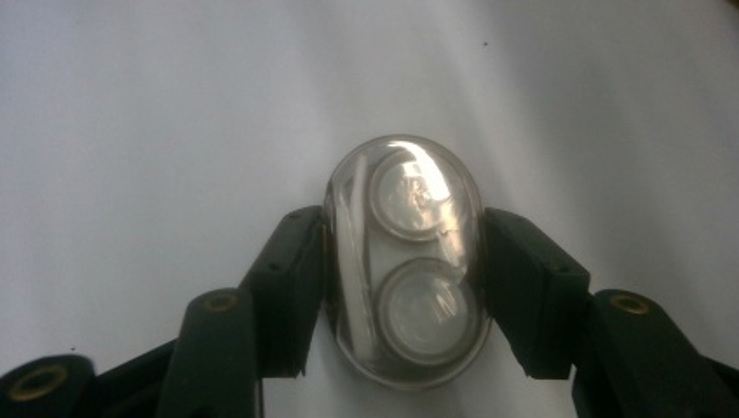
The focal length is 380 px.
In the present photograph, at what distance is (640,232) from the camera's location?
0.116 meters

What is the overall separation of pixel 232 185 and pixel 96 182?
4.0cm

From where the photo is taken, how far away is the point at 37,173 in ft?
0.367

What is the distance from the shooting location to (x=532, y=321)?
6.8 centimetres

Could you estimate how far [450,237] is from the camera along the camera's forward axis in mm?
83

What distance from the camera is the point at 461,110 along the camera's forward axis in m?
0.123

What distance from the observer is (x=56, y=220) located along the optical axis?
4.28 inches

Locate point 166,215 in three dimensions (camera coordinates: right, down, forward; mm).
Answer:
(-59, 2, 111)

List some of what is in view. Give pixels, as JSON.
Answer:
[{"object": "small clear oval case", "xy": [405, 260]}]

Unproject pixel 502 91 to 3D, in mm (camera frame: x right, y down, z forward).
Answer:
(44, -39, 126)

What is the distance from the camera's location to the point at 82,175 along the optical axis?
0.112m

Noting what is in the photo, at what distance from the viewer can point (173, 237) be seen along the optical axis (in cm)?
10.9

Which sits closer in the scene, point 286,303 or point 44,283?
point 286,303

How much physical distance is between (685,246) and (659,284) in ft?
0.052

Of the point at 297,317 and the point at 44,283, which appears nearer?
the point at 297,317

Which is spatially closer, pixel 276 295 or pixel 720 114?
pixel 276 295

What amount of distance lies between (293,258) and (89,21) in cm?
12.1
